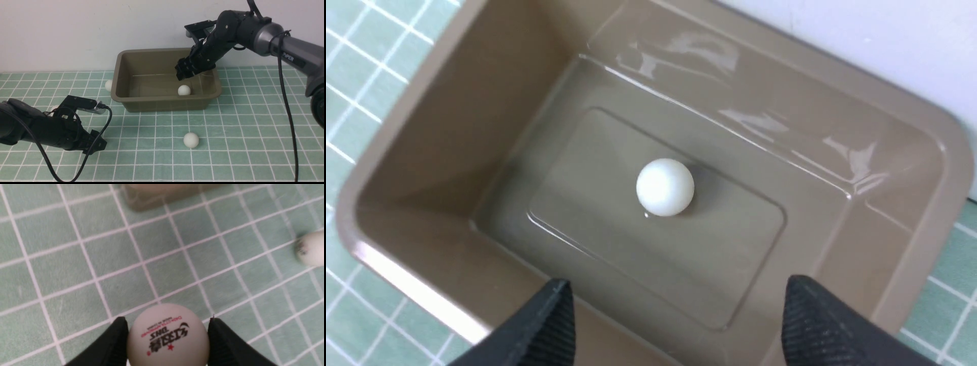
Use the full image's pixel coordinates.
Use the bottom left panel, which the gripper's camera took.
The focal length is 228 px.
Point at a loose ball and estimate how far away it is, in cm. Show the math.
Pixel: (310, 249)
Endpoints: (310, 233), (310, 265)
Size in the image = 265 − 233 = 32 px
Physical size ≈ 3.7 cm
Depth = focal length × physical size / size in the image = 228 × 3.7 / 32 = 26.4 cm
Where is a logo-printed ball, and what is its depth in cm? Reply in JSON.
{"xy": [168, 335], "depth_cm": 9.6}
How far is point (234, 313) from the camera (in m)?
0.235
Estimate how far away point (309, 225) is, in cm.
28.9
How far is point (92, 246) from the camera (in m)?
0.209
